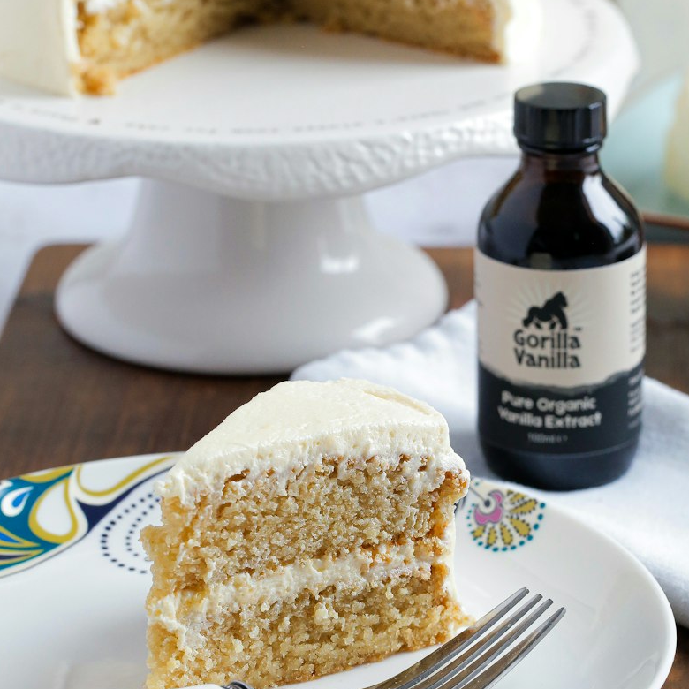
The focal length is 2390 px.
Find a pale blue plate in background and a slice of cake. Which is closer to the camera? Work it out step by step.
Pale blue plate in background: pixel (648, 157), depth ≈ 95.1 cm
Slice of cake: pixel (305, 539), depth ≈ 60.0 cm
Depths: 60.0 < 95.1
Answer: slice of cake
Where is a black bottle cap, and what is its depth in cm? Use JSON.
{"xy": [558, 117], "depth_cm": 66.0}
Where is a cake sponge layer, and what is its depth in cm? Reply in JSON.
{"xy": [305, 632], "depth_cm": 60.7}
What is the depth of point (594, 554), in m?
0.628
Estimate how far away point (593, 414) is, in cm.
69.2
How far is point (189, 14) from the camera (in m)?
0.874
